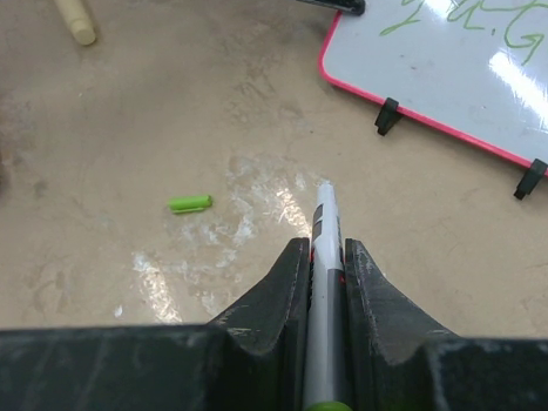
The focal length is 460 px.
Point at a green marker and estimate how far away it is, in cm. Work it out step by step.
Location: (181, 204)
Opposite edges: (169, 206), (212, 202)
Span in the image = sqrt((212 - 169)**2 + (206 - 202)**2) = 43 px
True span ~ 4.2 cm
Depth = focal length * true span / span in the image = 460 * 4.2 / 43 = 44.9 cm
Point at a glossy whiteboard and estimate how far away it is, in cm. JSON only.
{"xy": [530, 31], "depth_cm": 41.6}
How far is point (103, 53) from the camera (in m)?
0.59
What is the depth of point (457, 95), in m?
0.44
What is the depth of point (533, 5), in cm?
41.5
